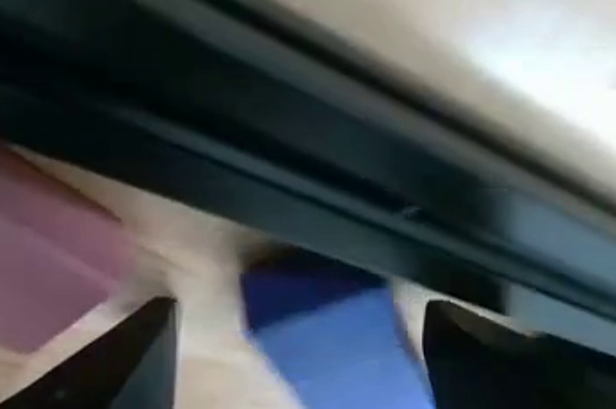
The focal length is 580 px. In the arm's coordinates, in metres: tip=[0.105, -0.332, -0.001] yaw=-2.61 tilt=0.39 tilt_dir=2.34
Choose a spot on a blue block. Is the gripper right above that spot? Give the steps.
Blue block: pixel (324, 319)
Going straight down, the gripper lands at: (318, 322)
Error right in the image ≈ -0.002 m
Error up in the image ≈ 0.015 m
Image right, in the arm's axes = (cos(yaw), sin(yaw)) = (cos(-2.61), sin(-2.61)) = (-0.862, -0.507)
Image up, in the arm's axes = (-sin(yaw), cos(yaw)) = (0.507, -0.862)
Move = error right × image right + error up × image up = -0.002 × (-0.862, -0.507) + 0.015 × (0.507, -0.862) = (0.009, -0.012) m
Target = tip + move = (0.105, -0.332) + (0.009, -0.012) = (0.114, -0.344) m
Distance to move = √(0.009² + (-0.012)²) = 0.015 m
Lined up (within 0.02 m)? 0.015 < 0.02, so yes
